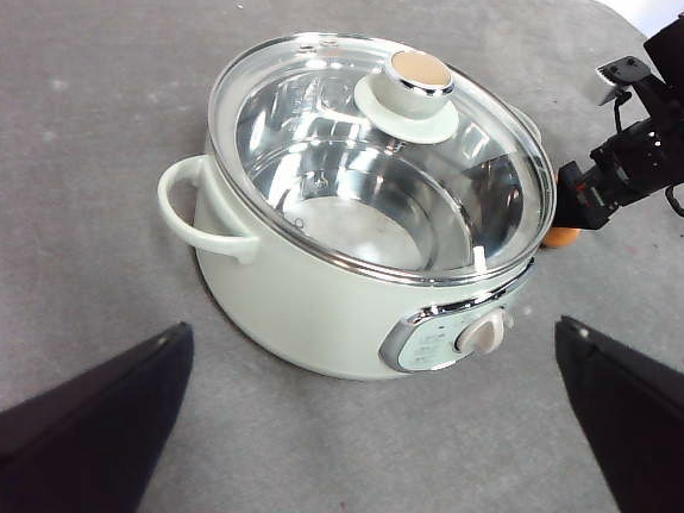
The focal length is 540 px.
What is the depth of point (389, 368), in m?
0.36
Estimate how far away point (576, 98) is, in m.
0.77
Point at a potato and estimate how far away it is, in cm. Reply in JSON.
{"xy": [562, 237], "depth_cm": 53.3}
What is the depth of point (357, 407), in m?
0.38
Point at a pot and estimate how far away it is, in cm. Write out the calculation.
Position in the image: (343, 299)
Endpoints: (208, 121), (514, 297)
Apparent size = √((514 − 208)² + (297 − 121)²) = 353 px
True size ≈ 21.6 cm
Depth = focal length × true size / apparent size = 540 × 21.6 / 353 = 33.0 cm
